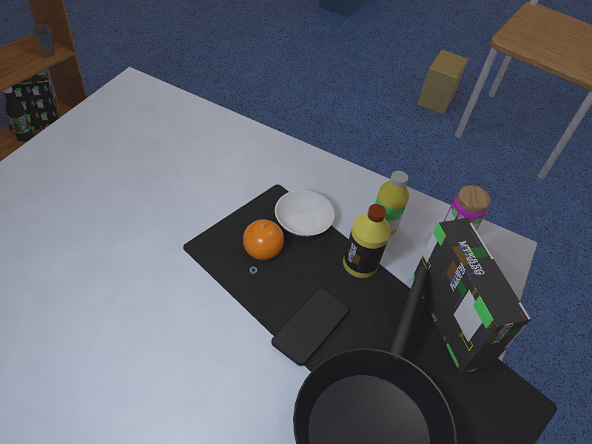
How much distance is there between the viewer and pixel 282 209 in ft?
3.527

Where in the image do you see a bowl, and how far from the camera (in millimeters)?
[304,213], 1090 millimeters

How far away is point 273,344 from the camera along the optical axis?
89.7 centimetres

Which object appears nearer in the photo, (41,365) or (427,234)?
(41,365)

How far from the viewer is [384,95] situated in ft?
8.170

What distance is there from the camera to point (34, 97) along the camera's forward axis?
2.007 meters

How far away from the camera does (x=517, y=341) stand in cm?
172.6

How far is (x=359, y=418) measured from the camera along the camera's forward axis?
834mm

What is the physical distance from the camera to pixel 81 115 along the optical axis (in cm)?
121.8

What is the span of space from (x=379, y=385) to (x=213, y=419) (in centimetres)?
26.7

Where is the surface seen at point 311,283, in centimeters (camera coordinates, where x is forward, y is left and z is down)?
(98.9, -2.8, 11.3)

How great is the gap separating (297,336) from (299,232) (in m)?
0.225

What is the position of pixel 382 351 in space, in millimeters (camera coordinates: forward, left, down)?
(865, -139, 207)

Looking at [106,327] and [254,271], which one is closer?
[106,327]

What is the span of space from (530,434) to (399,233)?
422 millimetres

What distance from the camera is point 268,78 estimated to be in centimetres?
248.4

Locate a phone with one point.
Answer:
(310,326)

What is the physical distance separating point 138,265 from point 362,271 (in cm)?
40.6

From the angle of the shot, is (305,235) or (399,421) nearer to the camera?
(399,421)
